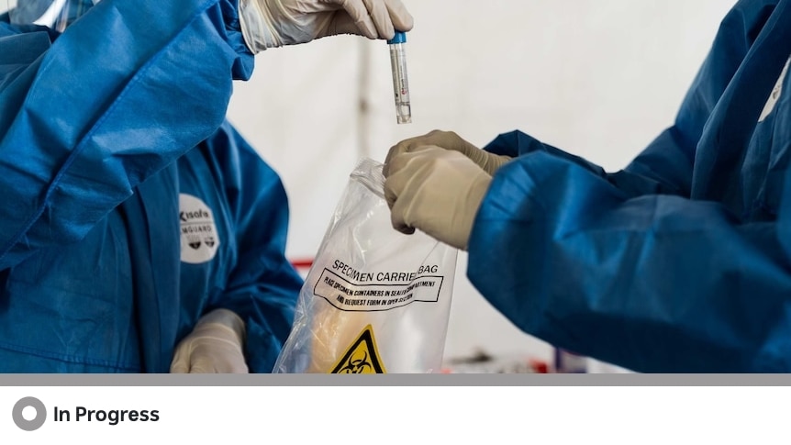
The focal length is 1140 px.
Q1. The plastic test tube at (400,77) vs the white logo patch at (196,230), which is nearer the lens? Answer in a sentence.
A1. Comparing the plastic test tube at (400,77) and the white logo patch at (196,230), the smaller distance from the camera belongs to the plastic test tube.

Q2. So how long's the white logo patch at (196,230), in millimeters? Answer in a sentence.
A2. The overall length of the white logo patch at (196,230) works out to 88 millimeters.

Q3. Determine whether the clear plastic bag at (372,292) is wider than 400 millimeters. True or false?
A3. False.

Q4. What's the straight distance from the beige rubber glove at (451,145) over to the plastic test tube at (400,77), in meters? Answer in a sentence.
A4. In the real scene, the beige rubber glove at (451,145) and the plastic test tube at (400,77) are separated by 0.123 meters, point to point.

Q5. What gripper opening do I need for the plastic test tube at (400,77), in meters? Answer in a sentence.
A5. From the image, the width of the plastic test tube at (400,77) is estimated at 0.013 meters.

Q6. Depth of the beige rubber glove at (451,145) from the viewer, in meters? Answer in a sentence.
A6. The beige rubber glove at (451,145) sits 1.111 meters from the camera.

